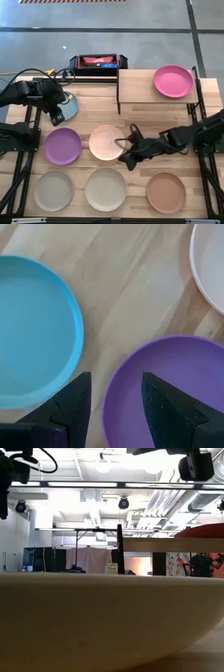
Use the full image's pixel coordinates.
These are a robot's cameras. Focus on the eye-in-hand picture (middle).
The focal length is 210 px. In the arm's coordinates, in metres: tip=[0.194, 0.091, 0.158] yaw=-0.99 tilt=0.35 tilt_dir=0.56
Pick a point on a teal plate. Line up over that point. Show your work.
Teal plate: pixel (6, 329)
Spot straight below the gripper: (107, 358)
Error right in the picture ≈ -0.129 m
Error up in the picture ≈ 0.039 m
Picture right, in the arm's axes = (cos(yaw), sin(yaw)) = (cos(-0.99), sin(-0.99)) = (0.549, -0.836)
Picture up, in the arm's axes = (-sin(yaw), cos(yaw)) = (0.836, 0.549)
Move = error right × picture right + error up × picture up = -0.129 × (0.549, -0.836) + 0.039 × (0.836, 0.549) = (-0.038, 0.129) m
Target = tip + move = (0.194, 0.091) + (-0.038, 0.129) = (0.156, 0.220) m
Distance to move = √((-0.038)² + 0.129²) = 0.134 m
Lined up already (within 0.02 m)? 0.134 ≥ 0.02, so no
